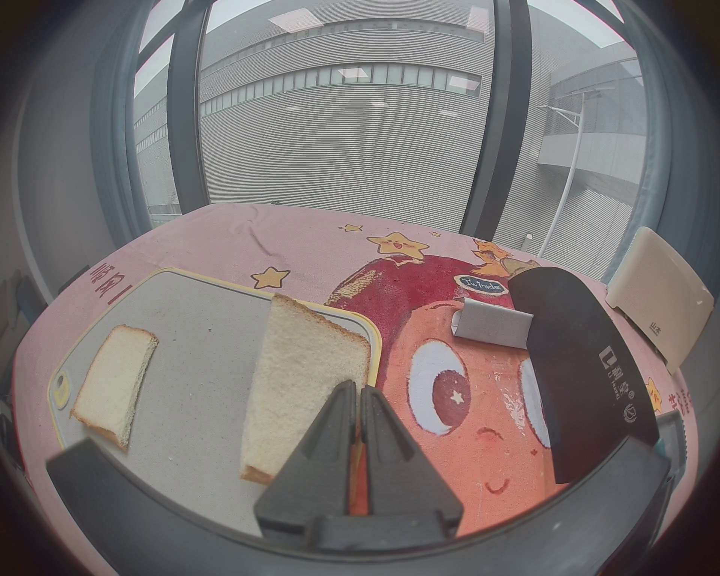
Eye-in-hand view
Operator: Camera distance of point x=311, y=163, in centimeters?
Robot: Roughly 71.8 cm
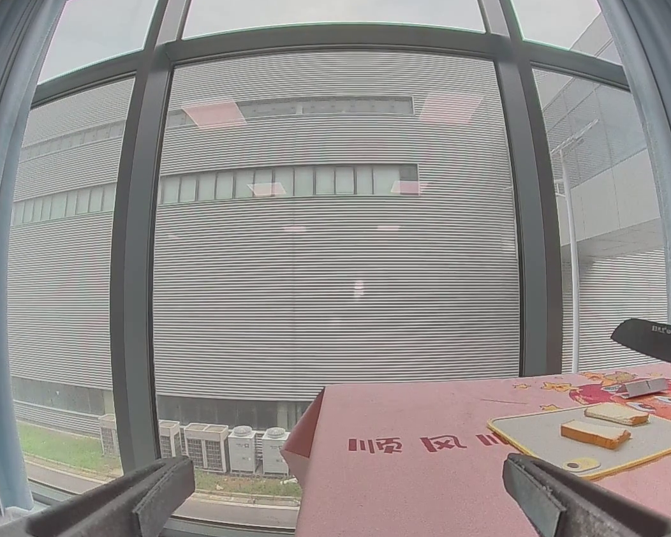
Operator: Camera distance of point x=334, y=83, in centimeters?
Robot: Roughly 123.1 cm
